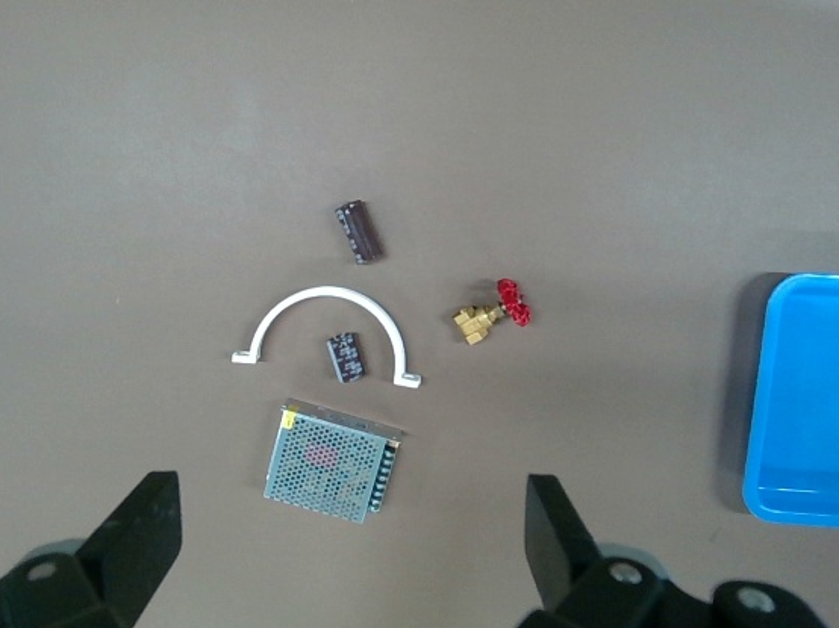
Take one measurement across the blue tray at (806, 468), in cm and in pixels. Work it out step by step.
Real size ≈ 26.3 cm
Opposite edges: (806, 274), (806, 524)
Apparent size = 524 - 274 = 250 px
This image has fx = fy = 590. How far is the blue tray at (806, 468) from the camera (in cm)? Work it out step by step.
Depth = focal length * real size / apparent size = 590 * 26.3 / 250 = 62.1 cm
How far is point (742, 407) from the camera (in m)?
0.63
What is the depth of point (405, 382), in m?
0.61
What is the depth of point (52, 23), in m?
0.61
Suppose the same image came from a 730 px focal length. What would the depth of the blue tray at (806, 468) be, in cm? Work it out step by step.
Depth = focal length * real size / apparent size = 730 * 26.3 / 250 = 76.8 cm
